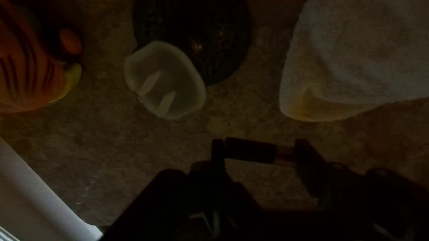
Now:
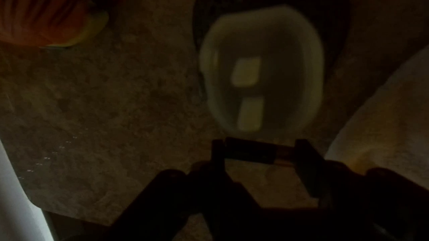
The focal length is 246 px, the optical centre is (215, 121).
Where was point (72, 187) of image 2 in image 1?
[111, 200]
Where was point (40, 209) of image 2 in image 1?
[95, 226]
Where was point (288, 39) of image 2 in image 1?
[167, 56]
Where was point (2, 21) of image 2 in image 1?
[13, 99]
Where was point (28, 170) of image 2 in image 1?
[75, 201]
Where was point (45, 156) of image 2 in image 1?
[82, 184]
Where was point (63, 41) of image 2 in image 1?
[57, 96]
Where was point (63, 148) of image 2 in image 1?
[92, 172]
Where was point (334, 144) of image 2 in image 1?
[280, 95]
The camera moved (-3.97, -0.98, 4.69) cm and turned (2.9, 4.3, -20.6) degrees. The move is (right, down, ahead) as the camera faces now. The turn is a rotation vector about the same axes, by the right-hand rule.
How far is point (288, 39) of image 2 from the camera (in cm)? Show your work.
Match in image 1: (167, 56)
Lens distortion: small
Corrected for the turn = (167, 56) rotated by (-2.9, -4.3, 20.6) degrees = (173, 52)
Parallax in x = 173 - 288 = -115 px
Pixels from centre = 173 - 215 = -42 px
Depth = (focal length * move right - pixels from centre * move ahead) / parallax = (246 * (-3.97) - (-42) * 4.69) / (-115) = (-976.62 - (-196.98)) / (-115) = -779.64 / (-115) = 6.8 cm
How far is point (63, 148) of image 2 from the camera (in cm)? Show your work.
Match in image 1: (92, 172)
Lens distortion: small
Corrected for the turn = (92, 172) rotated by (-2.9, -4.3, 20.6) degrees = (54, 135)
Parallax in y = 135 - 148 = -13 px
Pixels from centre = 135 - 121 = 14 px
Depth = (focal length * move down - pixels from centre * move ahead) / parallax = (246 * (-0.98) - 14 * 4.69) / (-13) = (-241.08 - 65.66) / (-13) = -306.74 / (-13) = 23.6 cm
